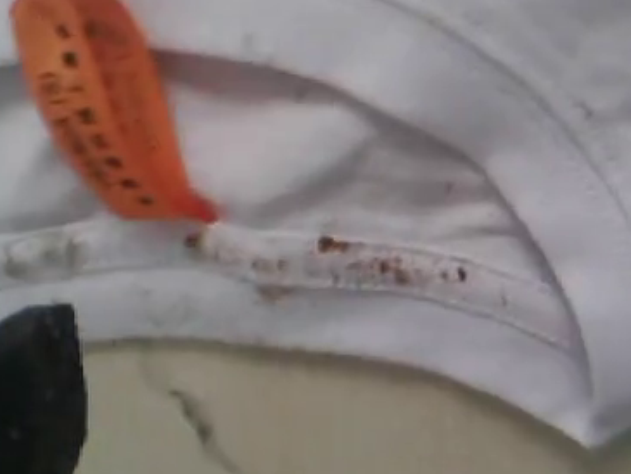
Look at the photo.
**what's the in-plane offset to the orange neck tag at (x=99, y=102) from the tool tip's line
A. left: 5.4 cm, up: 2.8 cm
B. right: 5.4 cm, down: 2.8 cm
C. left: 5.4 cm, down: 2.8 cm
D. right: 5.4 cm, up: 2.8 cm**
A

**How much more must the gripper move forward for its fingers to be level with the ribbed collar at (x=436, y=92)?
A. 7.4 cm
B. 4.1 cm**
B

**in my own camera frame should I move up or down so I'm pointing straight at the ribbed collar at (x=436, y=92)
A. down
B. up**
B

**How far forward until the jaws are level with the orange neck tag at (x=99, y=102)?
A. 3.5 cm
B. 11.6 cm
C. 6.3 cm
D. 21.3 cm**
A

